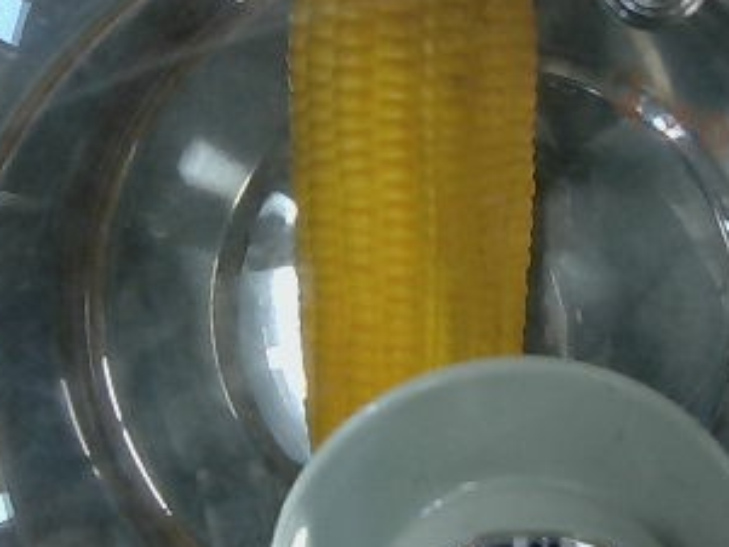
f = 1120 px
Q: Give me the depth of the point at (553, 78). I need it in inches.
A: 10.2in
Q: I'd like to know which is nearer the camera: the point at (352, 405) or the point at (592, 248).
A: the point at (352, 405)
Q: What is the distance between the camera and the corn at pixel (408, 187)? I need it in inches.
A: 8.6in
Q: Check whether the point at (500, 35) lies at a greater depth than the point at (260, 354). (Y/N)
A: N
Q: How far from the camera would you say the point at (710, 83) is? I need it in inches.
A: 9.5in
